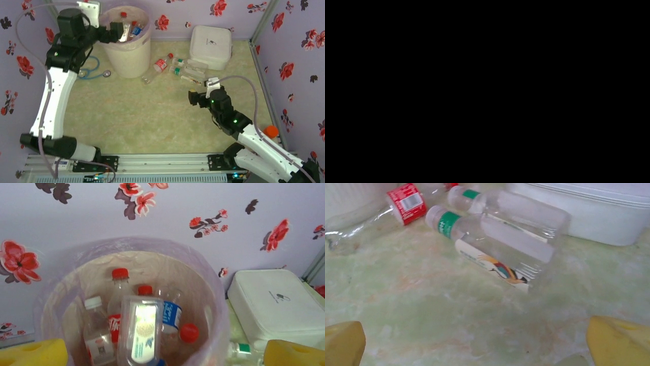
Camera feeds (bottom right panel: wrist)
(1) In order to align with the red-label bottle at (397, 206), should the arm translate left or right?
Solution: left
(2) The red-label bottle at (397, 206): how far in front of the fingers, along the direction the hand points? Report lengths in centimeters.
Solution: roughly 29 centimeters
